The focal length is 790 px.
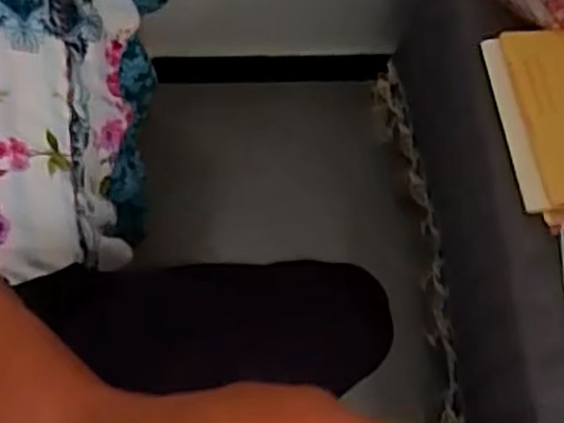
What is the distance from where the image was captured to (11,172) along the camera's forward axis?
0.68 metres

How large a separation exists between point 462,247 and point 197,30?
0.61 m

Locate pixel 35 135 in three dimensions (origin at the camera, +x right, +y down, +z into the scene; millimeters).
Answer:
(-212, -66, 694)

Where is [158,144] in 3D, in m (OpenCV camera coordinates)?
(-0.204, -0.112, 1.328)

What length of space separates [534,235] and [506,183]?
6.6cm

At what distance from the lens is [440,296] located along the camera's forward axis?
39.17 inches

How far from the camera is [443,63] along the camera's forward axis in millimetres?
883

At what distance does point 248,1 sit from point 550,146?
615 millimetres

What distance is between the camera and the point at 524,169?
703 millimetres

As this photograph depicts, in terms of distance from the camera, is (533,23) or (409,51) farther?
(409,51)

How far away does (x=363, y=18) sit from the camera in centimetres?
118.4

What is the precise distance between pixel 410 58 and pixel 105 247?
44.3cm

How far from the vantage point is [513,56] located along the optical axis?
73.1cm

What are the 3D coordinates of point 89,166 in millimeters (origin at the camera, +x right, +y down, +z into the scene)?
(-177, -42, 741)

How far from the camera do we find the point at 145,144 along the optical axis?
1.33 m

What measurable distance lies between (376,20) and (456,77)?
35.8 centimetres

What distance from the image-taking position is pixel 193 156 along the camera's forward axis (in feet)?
4.35

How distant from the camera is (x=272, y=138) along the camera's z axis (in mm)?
1330

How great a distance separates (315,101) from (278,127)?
7.7 cm
